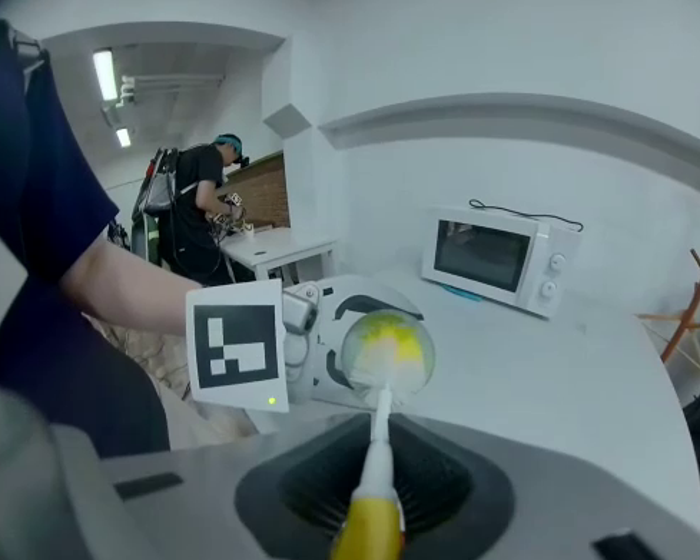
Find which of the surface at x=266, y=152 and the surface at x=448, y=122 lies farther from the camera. The farther one is the surface at x=266, y=152.
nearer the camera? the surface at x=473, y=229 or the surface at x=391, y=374 The surface at x=391, y=374 is nearer.
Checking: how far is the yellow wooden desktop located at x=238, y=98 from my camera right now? I don't see any yellow wooden desktop in this image.
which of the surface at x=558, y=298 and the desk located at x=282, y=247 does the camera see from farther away The desk located at x=282, y=247 is farther.
